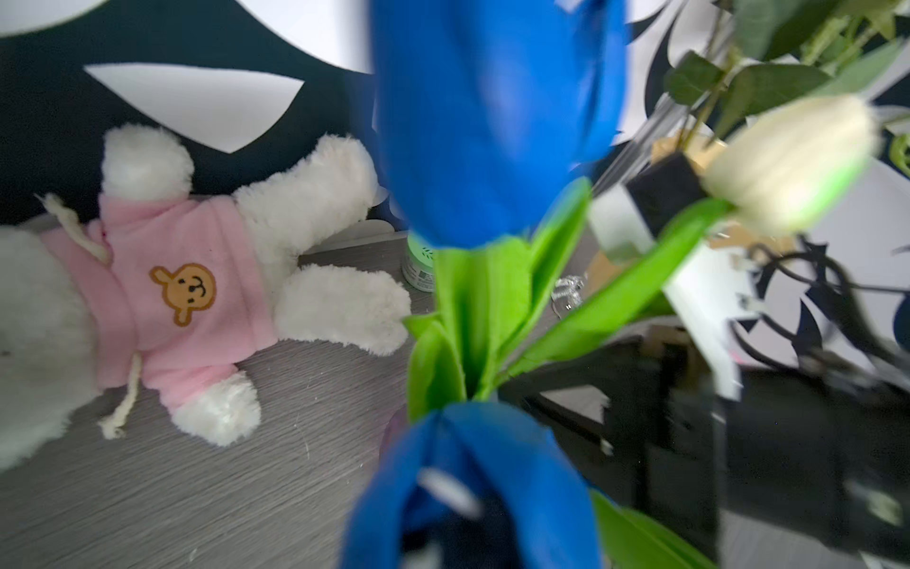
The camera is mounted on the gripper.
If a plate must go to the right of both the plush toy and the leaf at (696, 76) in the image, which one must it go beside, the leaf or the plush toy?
the leaf

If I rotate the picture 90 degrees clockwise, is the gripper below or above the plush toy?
below

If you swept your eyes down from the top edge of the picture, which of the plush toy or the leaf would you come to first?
the leaf

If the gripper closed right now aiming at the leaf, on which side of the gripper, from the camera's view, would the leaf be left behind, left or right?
right

